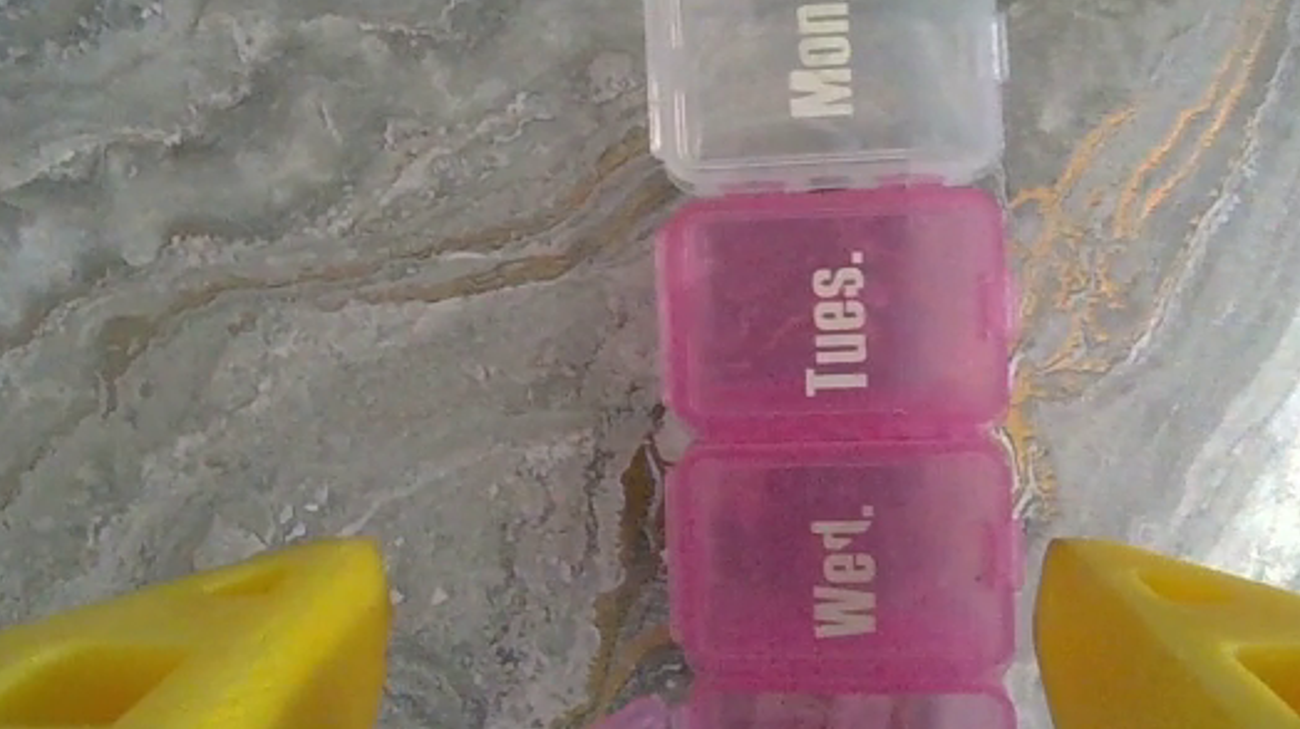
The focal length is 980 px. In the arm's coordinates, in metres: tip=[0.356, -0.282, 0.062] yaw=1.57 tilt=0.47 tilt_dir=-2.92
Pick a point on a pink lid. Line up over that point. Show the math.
Pink lid: at (824, 303)
Where the gripper would land: (731, 530)
Gap right in the image ≈ 0.011 m
Gap up in the image ≈ 0.026 m
Image right, in the arm's axes = (cos(yaw), sin(yaw)) = (cos(1.57), sin(1.57)) = (0.001, 1.000)
Image up, in the arm's axes = (-sin(yaw), cos(yaw)) = (-1.000, 0.001)
Move = gap right · image right + gap up · image up = 0.011 · (0.001, 1.000) + 0.026 · (-1.000, 0.001) = (-0.026, 0.011) m
Target = tip + move = (0.356, -0.282) + (-0.026, 0.011) = (0.330, -0.271) m
Distance to move = √((-0.026)² + 0.011²) = 0.028 m
Lined up before moving (within 0.02 m)? 0.028 ≥ 0.02, so no
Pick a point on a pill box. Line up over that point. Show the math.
Pill box: at (829, 55)
Where the gripper would land: (731, 530)
Gap right in the image ≈ 0.012 m
Gap up in the image ≈ 0.055 m
Image right, in the arm's axes = (cos(yaw), sin(yaw)) = (cos(1.57), sin(1.57)) = (0.001, 1.000)
Image up, in the arm's axes = (-sin(yaw), cos(yaw)) = (-1.000, 0.001)
Move = gap right · image right + gap up · image up = 0.012 · (0.001, 1.000) + 0.055 · (-1.000, 0.001) = (-0.055, 0.012) m
Target = tip + move = (0.356, -0.282) + (-0.055, 0.012) = (0.301, -0.270) m
Distance to move = √((-0.055)² + 0.012²) = 0.056 m
Lined up before moving (within 0.02 m)? 0.056 ≥ 0.02, so no
